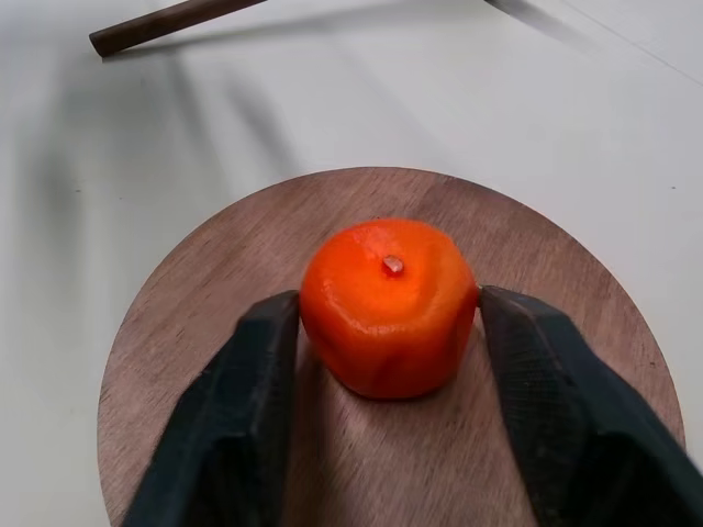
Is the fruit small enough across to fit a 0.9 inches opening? Nope.
